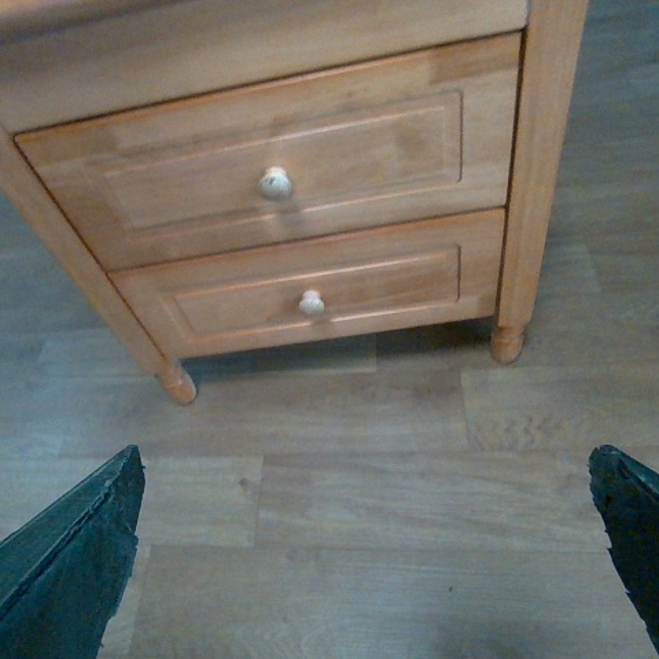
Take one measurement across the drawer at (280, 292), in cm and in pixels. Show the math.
Actual span ≈ 36.6 cm
Endpoints: (136, 313), (499, 262)
Span in the image = √((499 - 136)² + (313 - 262)²) = 367 px
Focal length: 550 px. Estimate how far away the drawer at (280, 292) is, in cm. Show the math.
Distance from the camera = focal length · actual span / span in the image = 550 · 36.6 / 367 = 54.9 cm
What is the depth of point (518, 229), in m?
0.483
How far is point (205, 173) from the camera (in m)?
0.432
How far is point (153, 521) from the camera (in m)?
0.633
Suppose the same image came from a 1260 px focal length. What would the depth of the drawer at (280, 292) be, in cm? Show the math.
Distance from the camera = focal length · actual span / span in the image = 1260 · 36.6 / 367 = 125.7 cm
